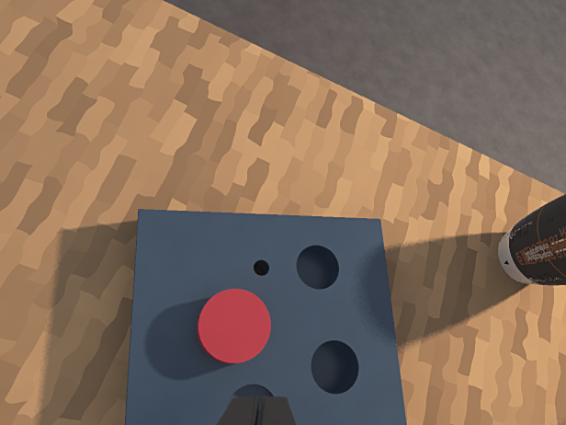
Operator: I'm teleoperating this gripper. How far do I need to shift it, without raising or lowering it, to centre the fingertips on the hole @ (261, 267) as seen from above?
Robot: 8.2 centimetres
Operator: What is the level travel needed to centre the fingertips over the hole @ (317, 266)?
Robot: 10.7 centimetres
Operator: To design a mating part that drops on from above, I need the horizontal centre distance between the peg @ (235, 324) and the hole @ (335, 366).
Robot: 7.4 centimetres
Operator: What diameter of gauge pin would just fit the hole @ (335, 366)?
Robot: 3.4 centimetres
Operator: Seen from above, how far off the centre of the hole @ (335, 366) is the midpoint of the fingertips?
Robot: 8.3 centimetres
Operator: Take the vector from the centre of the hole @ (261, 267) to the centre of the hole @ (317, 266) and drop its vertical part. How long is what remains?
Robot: 4.1 centimetres
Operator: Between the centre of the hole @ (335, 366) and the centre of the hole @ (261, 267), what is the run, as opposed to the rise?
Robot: 8.2 centimetres
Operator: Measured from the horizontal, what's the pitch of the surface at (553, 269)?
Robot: 86°
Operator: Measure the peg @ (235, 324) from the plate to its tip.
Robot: 1.4 centimetres
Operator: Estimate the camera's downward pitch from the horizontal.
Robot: 65°
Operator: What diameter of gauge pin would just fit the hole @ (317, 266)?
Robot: 3.2 centimetres
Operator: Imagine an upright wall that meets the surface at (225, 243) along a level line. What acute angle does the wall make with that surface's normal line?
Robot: 0°
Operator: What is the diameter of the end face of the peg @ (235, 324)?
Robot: 4.5 centimetres
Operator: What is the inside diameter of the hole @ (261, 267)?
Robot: 1.1 centimetres
